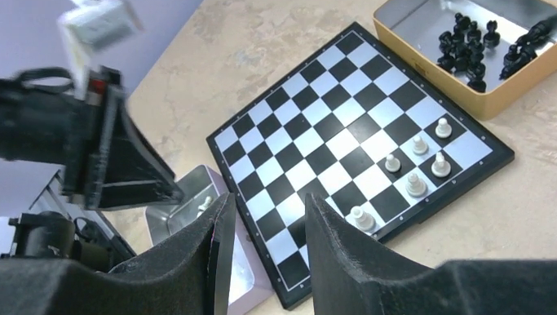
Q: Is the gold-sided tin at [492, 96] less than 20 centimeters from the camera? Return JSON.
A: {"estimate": false}
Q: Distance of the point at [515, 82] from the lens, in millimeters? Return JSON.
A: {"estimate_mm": 349}
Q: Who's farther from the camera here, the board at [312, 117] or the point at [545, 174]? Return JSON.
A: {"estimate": "board at [312, 117]"}
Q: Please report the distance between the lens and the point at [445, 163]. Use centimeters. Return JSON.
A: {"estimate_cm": 35.9}
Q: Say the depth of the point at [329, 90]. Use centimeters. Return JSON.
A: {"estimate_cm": 47.7}
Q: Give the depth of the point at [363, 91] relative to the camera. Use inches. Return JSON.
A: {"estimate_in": 17.8}
